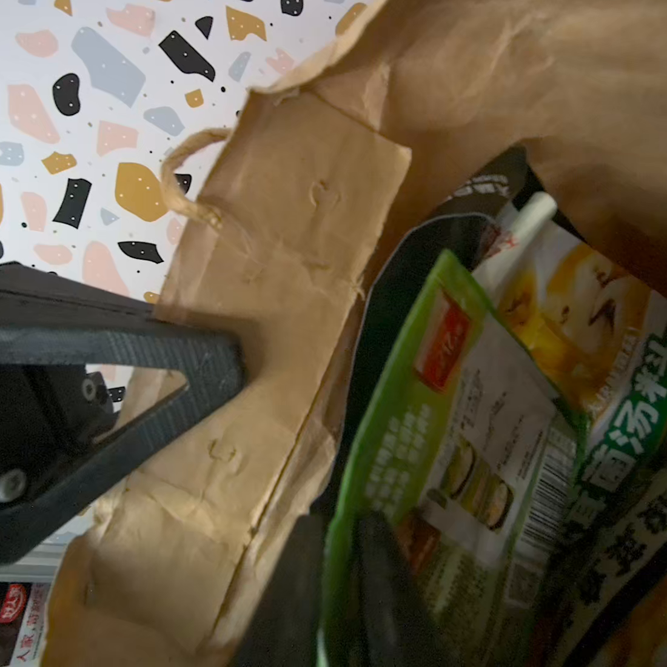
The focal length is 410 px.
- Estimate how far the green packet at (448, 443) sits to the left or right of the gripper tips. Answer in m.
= right by 0.028
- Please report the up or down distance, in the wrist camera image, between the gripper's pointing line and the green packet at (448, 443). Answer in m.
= up by 0.007
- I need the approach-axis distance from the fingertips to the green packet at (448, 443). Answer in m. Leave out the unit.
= 0.020
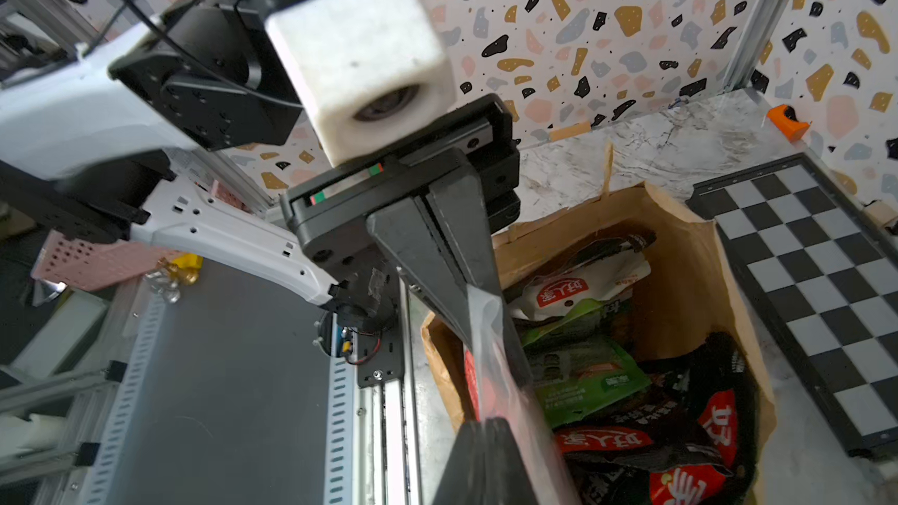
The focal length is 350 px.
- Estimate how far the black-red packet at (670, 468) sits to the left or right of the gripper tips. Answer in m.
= right by 0.121
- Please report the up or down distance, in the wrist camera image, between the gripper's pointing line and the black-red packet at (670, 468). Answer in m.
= down by 0.144
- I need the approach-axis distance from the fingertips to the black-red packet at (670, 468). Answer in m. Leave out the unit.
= 0.083
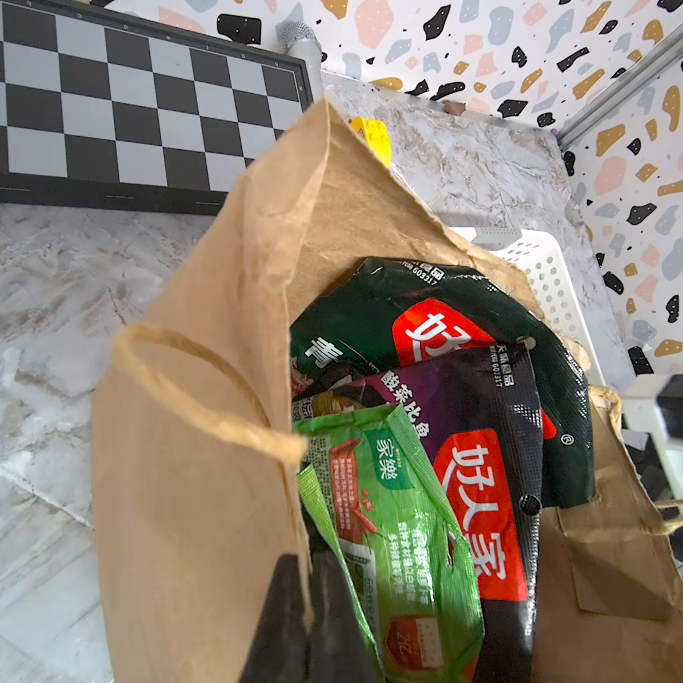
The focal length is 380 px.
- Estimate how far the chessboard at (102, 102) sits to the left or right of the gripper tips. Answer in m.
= left by 0.188
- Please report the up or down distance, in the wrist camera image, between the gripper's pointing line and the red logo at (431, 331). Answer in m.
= up by 0.003
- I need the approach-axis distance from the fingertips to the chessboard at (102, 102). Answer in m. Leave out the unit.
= 0.340
